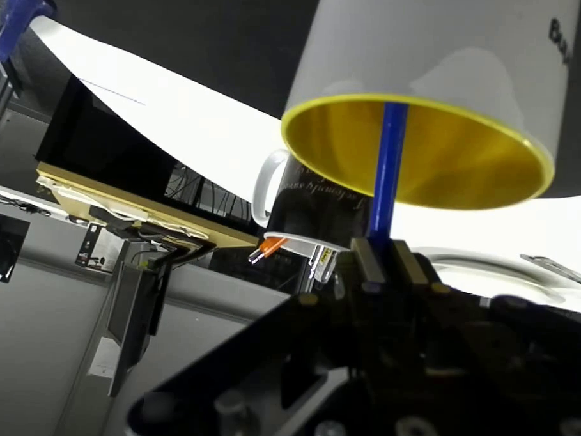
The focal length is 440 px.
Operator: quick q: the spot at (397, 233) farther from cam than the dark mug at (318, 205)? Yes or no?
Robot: Yes.
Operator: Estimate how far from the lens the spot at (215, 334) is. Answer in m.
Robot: About 4.165 meters.
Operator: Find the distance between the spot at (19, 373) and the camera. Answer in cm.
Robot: About 346.5 centimeters.
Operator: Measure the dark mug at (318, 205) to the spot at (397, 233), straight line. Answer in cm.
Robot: About 36.7 centimeters.
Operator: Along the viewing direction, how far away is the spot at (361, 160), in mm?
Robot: About 176 millimeters.
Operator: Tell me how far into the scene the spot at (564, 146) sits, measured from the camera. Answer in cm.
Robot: About 27.8 centimeters.
